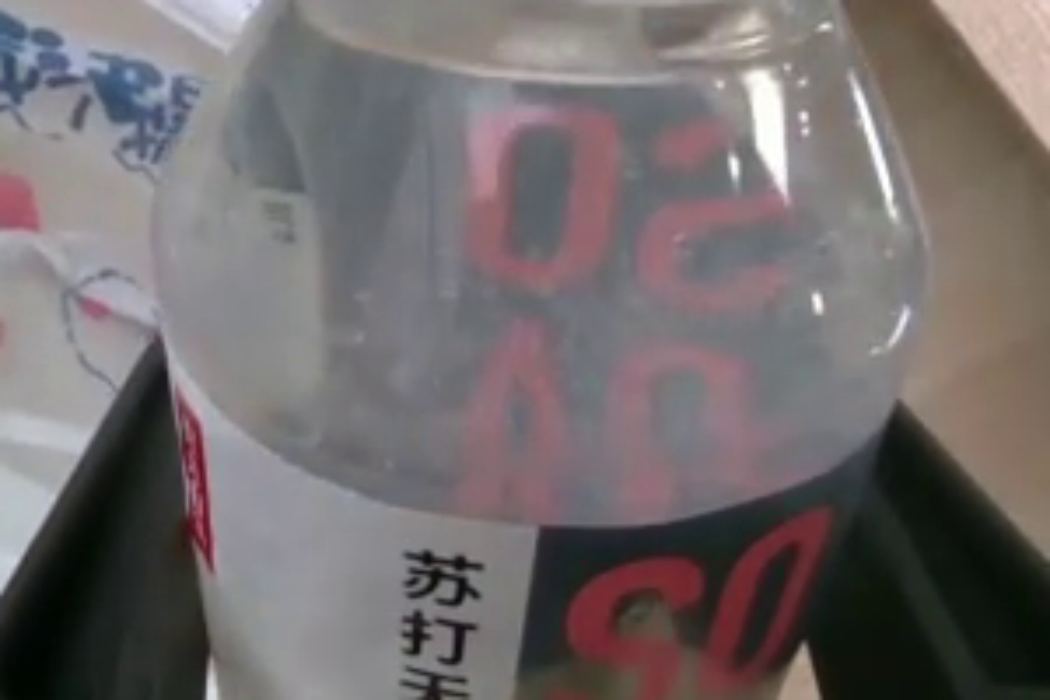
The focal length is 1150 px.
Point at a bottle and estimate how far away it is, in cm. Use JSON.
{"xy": [547, 309], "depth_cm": 7.3}
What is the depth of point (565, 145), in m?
0.071
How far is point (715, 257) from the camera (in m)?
0.074
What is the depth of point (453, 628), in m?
0.083
